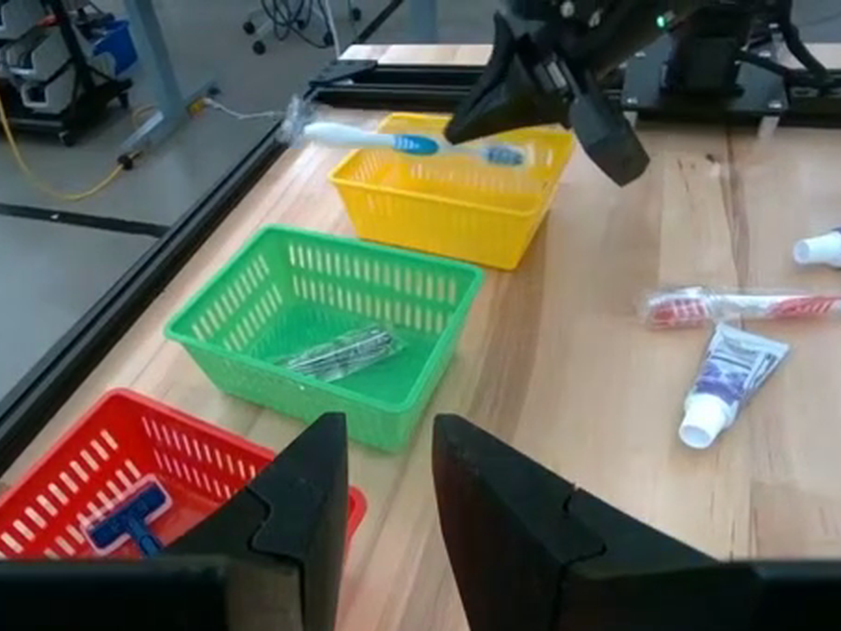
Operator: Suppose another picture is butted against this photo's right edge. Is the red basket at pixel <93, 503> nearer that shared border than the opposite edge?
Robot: No
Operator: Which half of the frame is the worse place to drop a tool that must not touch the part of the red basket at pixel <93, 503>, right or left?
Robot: Left
